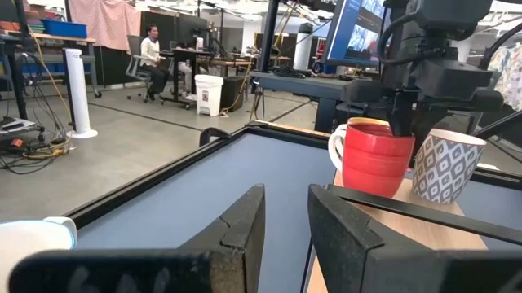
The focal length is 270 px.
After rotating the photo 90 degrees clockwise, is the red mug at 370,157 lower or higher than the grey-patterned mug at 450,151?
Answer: higher
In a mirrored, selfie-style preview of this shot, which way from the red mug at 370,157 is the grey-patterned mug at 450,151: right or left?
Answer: left
